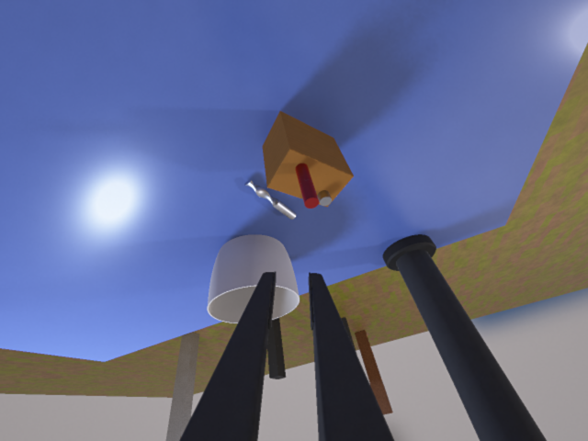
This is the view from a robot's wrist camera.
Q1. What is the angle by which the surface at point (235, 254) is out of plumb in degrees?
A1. 7

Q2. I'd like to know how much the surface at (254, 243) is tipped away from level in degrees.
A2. 79

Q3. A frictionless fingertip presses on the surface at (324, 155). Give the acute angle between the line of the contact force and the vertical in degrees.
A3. 90

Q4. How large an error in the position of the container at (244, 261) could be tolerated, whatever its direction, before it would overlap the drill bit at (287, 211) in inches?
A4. 1.9

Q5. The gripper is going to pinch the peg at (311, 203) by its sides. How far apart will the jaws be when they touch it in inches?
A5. 0.4

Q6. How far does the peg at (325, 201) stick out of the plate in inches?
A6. 0.3

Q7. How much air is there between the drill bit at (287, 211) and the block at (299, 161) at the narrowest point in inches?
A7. 1.5

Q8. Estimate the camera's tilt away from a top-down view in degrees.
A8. 49

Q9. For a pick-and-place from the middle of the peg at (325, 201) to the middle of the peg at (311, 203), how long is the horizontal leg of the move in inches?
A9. 1.5

